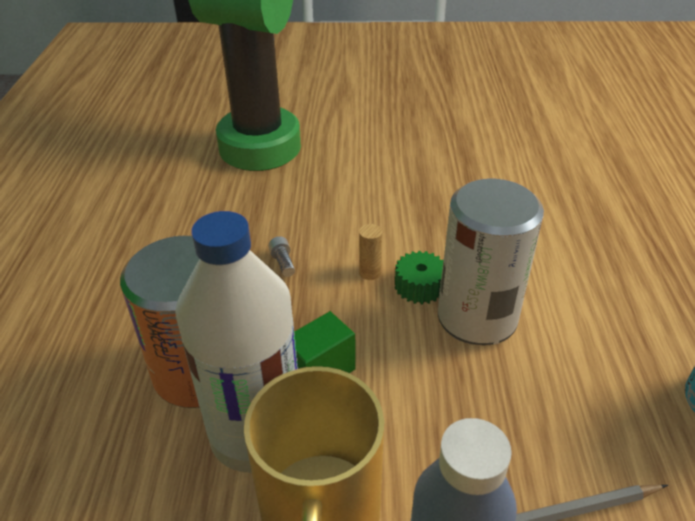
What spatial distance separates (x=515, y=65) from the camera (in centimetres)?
90.7

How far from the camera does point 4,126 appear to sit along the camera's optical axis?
0.799 metres

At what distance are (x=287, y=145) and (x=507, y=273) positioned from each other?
1.074 feet

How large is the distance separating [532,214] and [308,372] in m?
0.193

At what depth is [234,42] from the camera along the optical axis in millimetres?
641

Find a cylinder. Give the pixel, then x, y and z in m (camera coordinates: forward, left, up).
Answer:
[370,252], at (0.566, -0.020, 0.007)

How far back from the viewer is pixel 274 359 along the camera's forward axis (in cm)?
38.4

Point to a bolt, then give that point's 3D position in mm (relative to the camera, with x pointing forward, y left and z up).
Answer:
[281,254], at (593, 59, 5)

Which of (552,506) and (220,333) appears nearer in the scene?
(220,333)

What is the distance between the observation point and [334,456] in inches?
17.72

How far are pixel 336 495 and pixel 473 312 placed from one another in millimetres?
204

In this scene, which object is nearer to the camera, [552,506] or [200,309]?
[200,309]

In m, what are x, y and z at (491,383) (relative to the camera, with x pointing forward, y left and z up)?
(0.501, -0.109, -0.093)

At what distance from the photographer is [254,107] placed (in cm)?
68.6

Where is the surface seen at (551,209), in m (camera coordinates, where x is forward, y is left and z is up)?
(0.663, -0.205, 0.051)

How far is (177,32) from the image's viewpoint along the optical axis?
1004 millimetres

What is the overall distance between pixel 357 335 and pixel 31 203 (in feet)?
1.253

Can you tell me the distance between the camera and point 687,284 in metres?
0.580

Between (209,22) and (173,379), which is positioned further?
(209,22)
